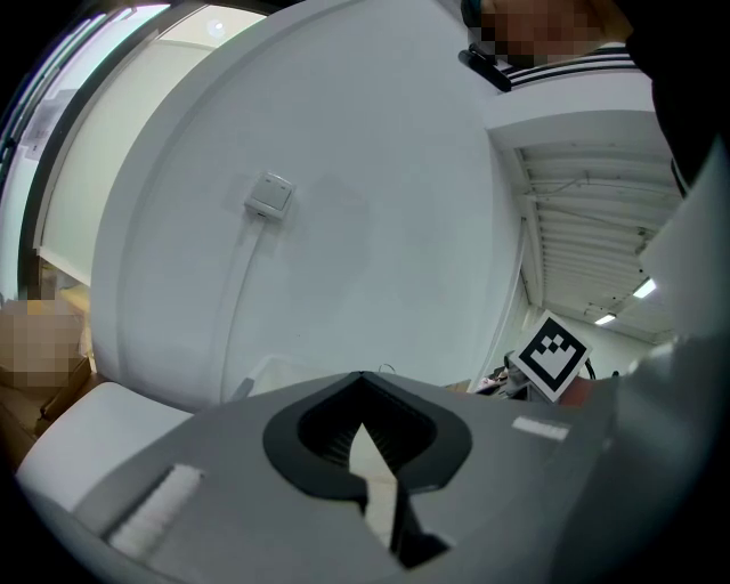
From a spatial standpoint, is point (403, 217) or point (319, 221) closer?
point (319, 221)

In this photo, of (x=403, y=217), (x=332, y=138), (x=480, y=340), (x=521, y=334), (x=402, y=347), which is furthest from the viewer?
(x=521, y=334)

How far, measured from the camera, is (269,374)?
269 millimetres

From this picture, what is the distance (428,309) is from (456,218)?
1.381 ft

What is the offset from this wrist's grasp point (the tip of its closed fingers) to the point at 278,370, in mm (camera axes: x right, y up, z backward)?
(-161, -89, -166)

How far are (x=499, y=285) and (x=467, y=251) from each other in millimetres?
682

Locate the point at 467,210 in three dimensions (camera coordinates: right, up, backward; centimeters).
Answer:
(48.8, 38.4, -70.4)

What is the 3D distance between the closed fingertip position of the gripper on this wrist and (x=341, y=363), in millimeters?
437

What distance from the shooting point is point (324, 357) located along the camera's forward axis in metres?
0.47

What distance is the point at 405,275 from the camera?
570 mm

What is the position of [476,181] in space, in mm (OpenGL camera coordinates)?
(587, 573, -720)

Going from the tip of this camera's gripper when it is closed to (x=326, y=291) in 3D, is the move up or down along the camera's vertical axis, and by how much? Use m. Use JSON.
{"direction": "up", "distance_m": 0.053}

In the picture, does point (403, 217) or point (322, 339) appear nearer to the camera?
point (322, 339)

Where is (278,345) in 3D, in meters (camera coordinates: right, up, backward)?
(-0.216, -0.137, -0.401)

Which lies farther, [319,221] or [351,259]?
[351,259]

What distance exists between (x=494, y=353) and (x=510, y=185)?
1497 mm

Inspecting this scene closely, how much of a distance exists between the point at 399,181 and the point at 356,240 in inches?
9.79

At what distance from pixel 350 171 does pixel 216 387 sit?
2.178 feet

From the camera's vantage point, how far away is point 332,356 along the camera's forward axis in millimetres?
485

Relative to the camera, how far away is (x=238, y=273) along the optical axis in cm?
32.5

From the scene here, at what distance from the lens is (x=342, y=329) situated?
487 mm

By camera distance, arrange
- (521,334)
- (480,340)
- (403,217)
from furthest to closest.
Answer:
(521,334) → (480,340) → (403,217)

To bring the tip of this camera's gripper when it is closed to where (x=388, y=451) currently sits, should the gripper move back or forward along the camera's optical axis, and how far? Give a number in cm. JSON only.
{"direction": "back", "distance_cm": 3.0}

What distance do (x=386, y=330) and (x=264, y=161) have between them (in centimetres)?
58.3

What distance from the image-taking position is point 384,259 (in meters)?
0.51

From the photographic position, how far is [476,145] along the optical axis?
684 mm

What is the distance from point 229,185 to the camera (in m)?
0.27
